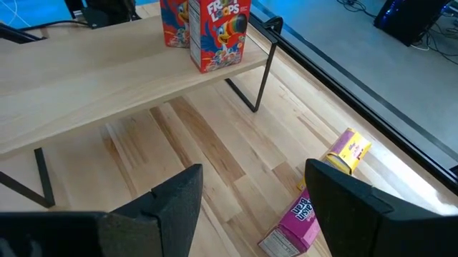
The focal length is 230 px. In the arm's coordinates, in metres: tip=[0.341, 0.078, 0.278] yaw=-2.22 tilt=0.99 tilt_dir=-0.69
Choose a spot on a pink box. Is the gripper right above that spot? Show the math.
Pink box: pixel (287, 242)
Spot straight below the gripper: below the picture
Error right in the picture ≈ 0.065 m
Error up in the picture ≈ 0.004 m
Picture right, in the arm's axes = (cos(yaw), sin(yaw)) = (cos(-2.22), sin(-2.22)) = (-0.605, -0.797)
Picture up, in the arm's axes = (-sin(yaw), cos(yaw)) = (0.797, -0.605)
Move = error right × picture right + error up × picture up = 0.065 × (-0.605, -0.797) + 0.004 × (0.797, -0.605) = (-0.036, -0.054) m
Target = tip + move = (0.341, 0.078) + (-0.036, -0.054) = (0.305, 0.024) m
Length of the move = √((-0.036)² + (-0.054)²) = 0.065 m
Lined up (within 0.02 m)? 0.065 ≥ 0.02, so no
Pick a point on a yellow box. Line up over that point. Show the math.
Yellow box: pixel (342, 157)
Spot straight below the gripper: below the picture
Error right in the picture ≈ 0.150 m
Error up in the picture ≈ 0.107 m
Picture right, in the arm's axes = (cos(yaw), sin(yaw)) = (cos(-2.22), sin(-2.22)) = (-0.605, -0.797)
Picture up, in the arm's axes = (-sin(yaw), cos(yaw)) = (0.797, -0.605)
Move = error right × picture right + error up × picture up = 0.150 × (-0.605, -0.797) + 0.107 × (0.797, -0.605) = (-0.005, -0.184) m
Target = tip + move = (0.341, 0.078) + (-0.005, -0.184) = (0.336, -0.106) m
Length of the move = √((-0.005)² + (-0.184)²) = 0.184 m
Lined up to begin with (within 0.02 m)? 0.184 ≥ 0.02, so no
